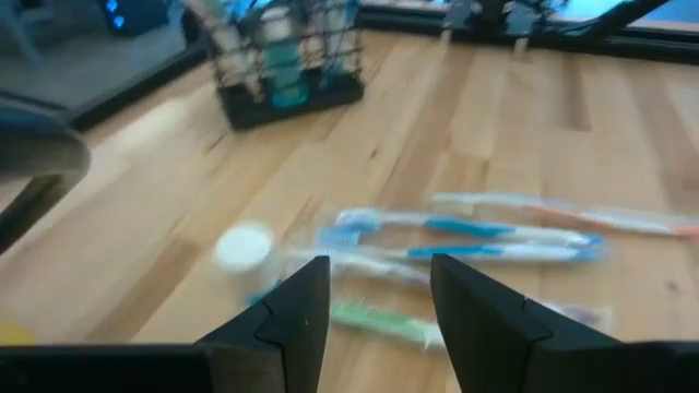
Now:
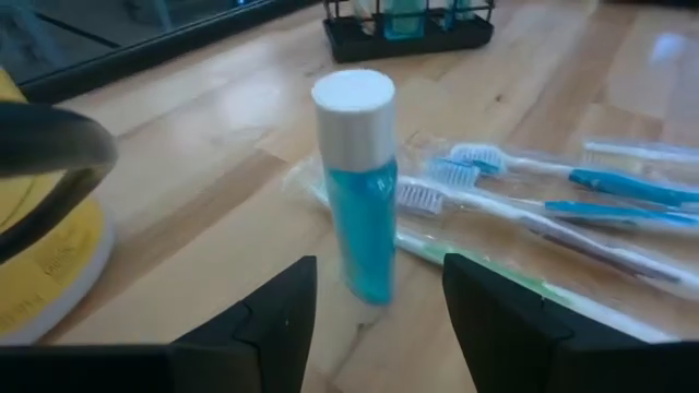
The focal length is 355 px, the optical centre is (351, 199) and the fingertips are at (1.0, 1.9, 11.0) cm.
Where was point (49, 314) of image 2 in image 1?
out of view
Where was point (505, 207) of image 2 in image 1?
[378, 262]
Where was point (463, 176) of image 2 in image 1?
[347, 239]
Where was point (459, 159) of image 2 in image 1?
[343, 225]
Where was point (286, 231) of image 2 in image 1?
[213, 317]
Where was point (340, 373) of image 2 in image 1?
out of view
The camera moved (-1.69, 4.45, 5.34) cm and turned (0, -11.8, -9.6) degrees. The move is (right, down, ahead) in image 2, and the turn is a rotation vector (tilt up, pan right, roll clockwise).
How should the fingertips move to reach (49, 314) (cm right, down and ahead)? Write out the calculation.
Same point in image 1: out of view, so can't triangulate
Estimated depth ≈ 14.2 cm
Right of the camera ≈ -12.3 cm
Down from the camera ≈ 4.7 cm
Offset = (right, down, depth) - fingertips = (-12.3, 4.7, 14.2) - (1.0, 1.9, 11.0) = (-13.3, 2.8, 3.2) cm
If I closed now, would that point be between the fingertips? no
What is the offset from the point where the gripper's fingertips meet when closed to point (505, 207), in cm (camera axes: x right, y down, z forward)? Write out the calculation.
Same point in image 1: (378, 262)
Lens distortion: small
Without the rotation = (378, 262) rotated by (0, 11.8, 9.6) degrees = (442, 274)
Parallax in y = 274 - 207 = 67 px
Pixels from centre = 274 - 199 = 75 px
Depth = (focal length * move down - pixels from centre * move ahead) / parallax = (355 * 4.45 - 75 * 5.34) / 67 = (1579.75 - 400.5) / 67 = 1179.25 / 67 = 17.6 cm
Right of the camera = (x - centre x) * depth / focal length = (505 - 351) * 17.6 / 355 = 7.6 cm
Down from the camera = (y - centre y) * depth / focal length = (207 - 199) * 17.6 / 355 = 0.4 cm
Offset = (right, down, depth) - fingertips = (7.6, 0.4, 17.6) - (1.0, 1.9, 11.0) = (6.6, -1.5, 6.6) cm
If I closed now, would that point be between the fingertips? no
